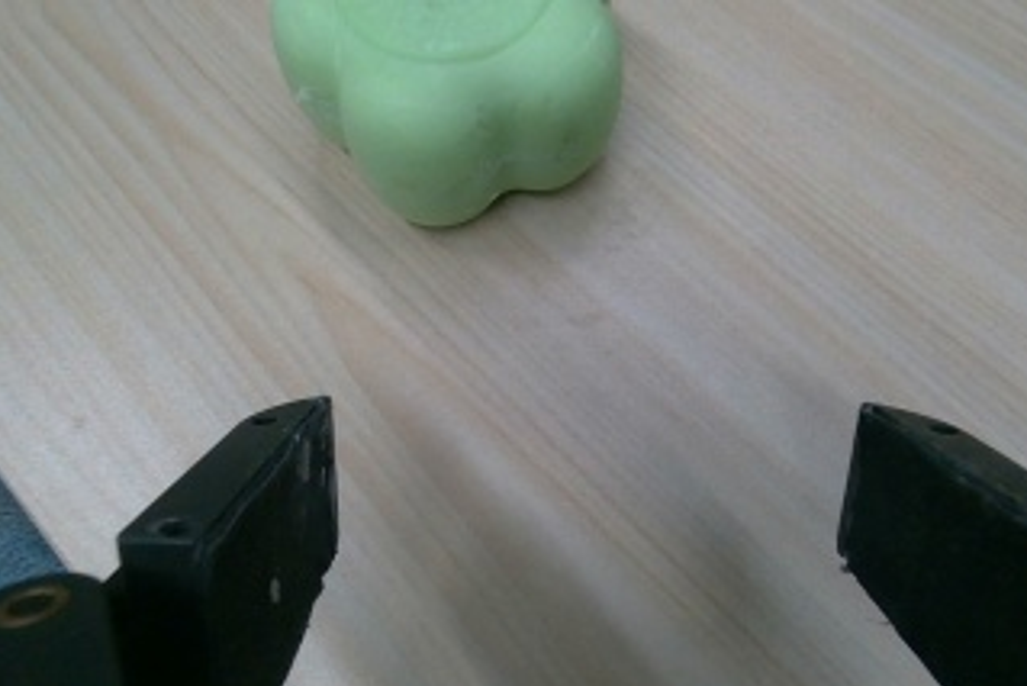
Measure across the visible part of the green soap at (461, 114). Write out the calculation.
Physical span ≈ 5.8 cm
Endpoints: (310, 114), (616, 114)
Span in pixels = 616 − 310 = 306 px
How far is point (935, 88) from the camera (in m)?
0.154
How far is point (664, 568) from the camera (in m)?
0.126
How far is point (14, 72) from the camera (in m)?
0.158
